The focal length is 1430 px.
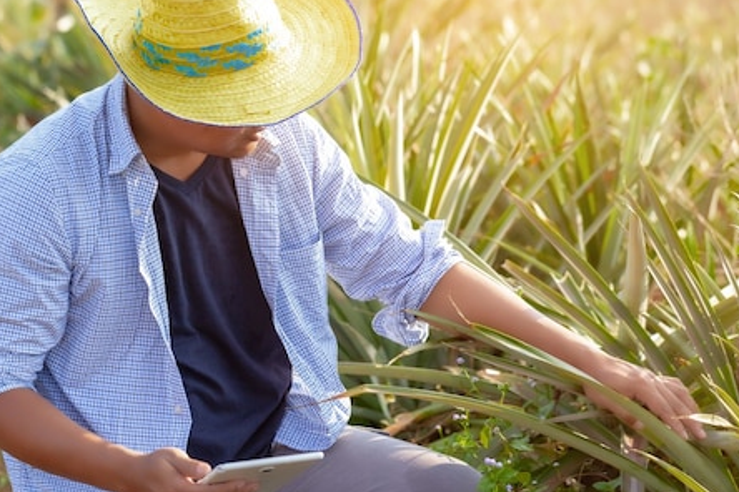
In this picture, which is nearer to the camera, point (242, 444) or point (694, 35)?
point (242, 444)

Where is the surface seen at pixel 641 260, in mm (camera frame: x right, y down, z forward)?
(540, 28, 2827)

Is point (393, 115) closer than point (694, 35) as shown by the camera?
Yes

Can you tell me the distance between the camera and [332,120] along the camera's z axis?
170 inches

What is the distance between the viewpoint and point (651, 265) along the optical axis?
2.75 meters

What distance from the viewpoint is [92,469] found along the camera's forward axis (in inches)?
92.4

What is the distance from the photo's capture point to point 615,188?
3.96 metres

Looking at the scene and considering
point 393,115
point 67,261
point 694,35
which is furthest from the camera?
point 694,35

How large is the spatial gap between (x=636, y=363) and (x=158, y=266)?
100 centimetres

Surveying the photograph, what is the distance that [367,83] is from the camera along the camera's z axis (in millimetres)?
4109

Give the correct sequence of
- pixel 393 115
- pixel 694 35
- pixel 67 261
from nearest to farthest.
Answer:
1. pixel 67 261
2. pixel 393 115
3. pixel 694 35

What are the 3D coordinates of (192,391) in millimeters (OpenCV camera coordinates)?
(-322, 264, 2594)

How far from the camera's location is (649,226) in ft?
8.93

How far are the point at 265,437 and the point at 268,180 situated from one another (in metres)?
0.50

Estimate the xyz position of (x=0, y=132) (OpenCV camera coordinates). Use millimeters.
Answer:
(-1494, -462, 5790)

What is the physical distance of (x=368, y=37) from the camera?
4.99 m

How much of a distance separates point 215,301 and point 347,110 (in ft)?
5.24

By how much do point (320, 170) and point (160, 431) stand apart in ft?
1.94

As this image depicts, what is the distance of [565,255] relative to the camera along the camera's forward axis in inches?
111

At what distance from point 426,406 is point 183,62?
1.29 m

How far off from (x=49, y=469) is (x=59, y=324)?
0.80ft

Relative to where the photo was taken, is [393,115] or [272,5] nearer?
[272,5]

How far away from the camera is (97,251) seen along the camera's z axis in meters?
2.45
